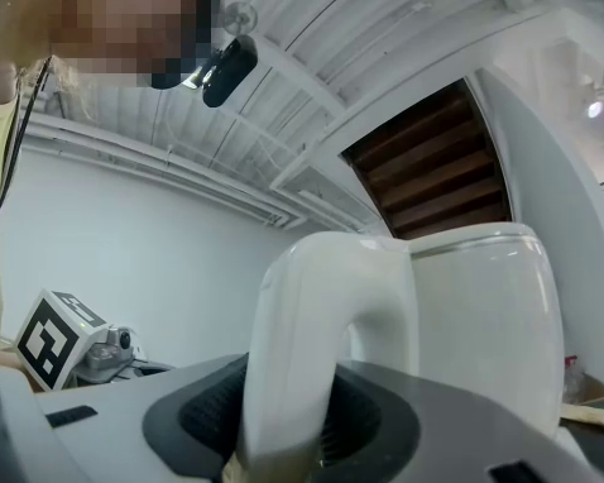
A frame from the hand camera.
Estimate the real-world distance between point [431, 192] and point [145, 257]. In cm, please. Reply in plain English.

The segment joining point [431, 192] and point [145, 257] has a length of 292 centimeters.

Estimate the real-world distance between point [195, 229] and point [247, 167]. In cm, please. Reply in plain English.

The segment joining point [195, 229] and point [247, 167] has a length of 96 centimeters.

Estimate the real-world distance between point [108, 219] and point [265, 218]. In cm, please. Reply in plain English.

The segment joining point [108, 219] and point [265, 218] has a length of 189 centimeters.

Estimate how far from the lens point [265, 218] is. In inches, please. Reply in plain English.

Point [265, 218] lies at roughly 103 inches from the camera.

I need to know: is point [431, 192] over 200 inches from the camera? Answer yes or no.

No

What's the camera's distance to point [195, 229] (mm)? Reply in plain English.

The z-distance from the camera to point [195, 229] is 2008 millimeters.

